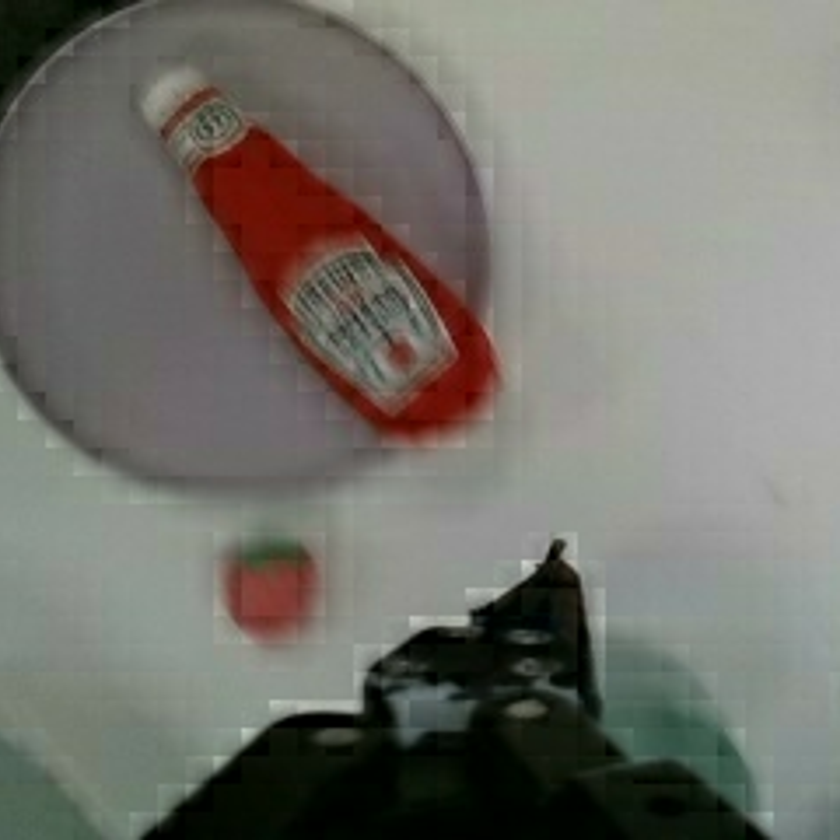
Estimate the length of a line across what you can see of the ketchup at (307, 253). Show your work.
True size ≈ 21.0 cm
Edges: (146, 91), (470, 416)
Size in the image = √((470 − 146)² + (416 − 91)²) = 459 px
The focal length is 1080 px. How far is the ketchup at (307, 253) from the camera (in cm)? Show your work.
Depth = focal length × true size ÷ size in the image = 1080 × 21.0 ÷ 459 = 49.4 cm
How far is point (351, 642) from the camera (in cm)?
52.8
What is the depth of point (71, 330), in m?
0.503
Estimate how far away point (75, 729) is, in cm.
52.1
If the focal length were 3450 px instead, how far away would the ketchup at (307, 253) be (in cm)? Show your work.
Depth = focal length × true size ÷ size in the image = 3450 × 21.0 ÷ 459 = 157.8 cm
